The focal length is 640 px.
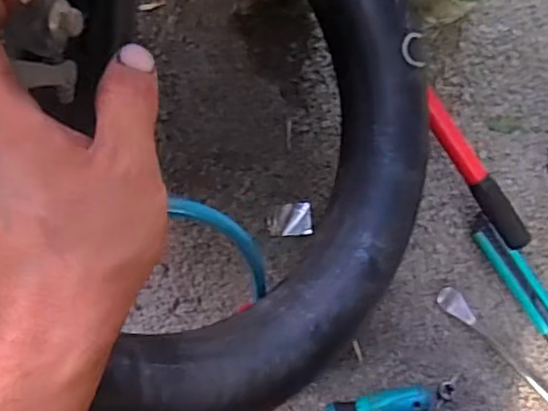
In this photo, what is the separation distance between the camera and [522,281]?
0.639 m

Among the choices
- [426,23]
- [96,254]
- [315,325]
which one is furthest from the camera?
[426,23]

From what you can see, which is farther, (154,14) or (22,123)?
(154,14)

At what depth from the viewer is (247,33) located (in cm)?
63.4

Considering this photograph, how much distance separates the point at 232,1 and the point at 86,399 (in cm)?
46.7

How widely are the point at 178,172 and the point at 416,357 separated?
31.0cm

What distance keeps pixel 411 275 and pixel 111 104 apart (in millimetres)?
463

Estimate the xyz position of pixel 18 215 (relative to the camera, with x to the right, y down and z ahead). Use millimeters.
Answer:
(-93, 4, 236)

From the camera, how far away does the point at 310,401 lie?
2.145 feet

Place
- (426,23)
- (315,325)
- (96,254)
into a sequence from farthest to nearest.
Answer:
(426,23) > (315,325) > (96,254)

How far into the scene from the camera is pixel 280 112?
2.097 feet

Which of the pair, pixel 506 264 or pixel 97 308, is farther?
pixel 506 264

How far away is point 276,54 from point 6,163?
437mm

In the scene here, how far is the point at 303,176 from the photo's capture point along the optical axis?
0.644m

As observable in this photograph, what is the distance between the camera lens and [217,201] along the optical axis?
2.118 ft

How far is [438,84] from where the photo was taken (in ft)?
2.101

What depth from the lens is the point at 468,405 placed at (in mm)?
660

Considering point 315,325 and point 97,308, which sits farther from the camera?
point 315,325

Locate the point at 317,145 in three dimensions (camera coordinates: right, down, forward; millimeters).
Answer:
(44, -60, 641)

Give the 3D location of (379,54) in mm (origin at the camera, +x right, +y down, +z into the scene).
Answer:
(77, -109, 462)

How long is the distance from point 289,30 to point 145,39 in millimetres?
142

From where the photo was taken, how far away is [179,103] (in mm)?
637

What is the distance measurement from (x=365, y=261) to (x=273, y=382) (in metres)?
0.108
